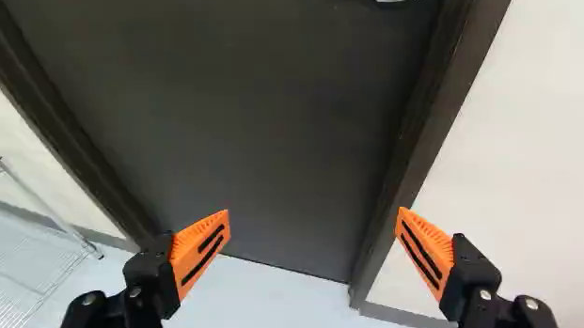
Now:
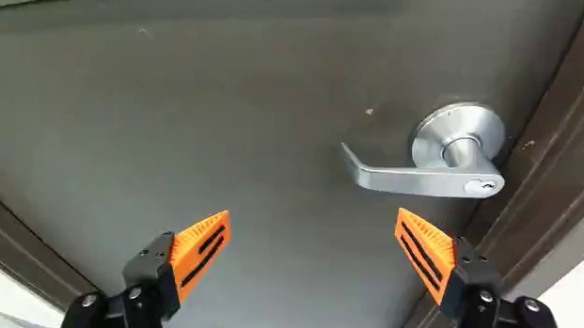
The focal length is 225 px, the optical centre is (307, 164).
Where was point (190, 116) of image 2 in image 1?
out of view
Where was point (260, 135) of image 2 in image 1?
out of view
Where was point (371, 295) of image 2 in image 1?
[342, 169]
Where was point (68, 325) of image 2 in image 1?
on the gripper
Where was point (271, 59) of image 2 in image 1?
out of view
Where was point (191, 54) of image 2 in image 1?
out of view
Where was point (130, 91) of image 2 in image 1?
out of view
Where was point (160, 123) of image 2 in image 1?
out of view
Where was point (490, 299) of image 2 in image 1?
on the gripper
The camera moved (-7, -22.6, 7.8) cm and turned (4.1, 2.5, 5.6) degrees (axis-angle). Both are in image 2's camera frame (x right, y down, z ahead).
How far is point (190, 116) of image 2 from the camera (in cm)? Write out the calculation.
Same point in image 1: out of view, so can't triangulate
Estimated depth ≈ 26.6 cm
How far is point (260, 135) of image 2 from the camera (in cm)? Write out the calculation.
Same point in image 1: out of view, so can't triangulate
Estimated depth ≈ 26.8 cm
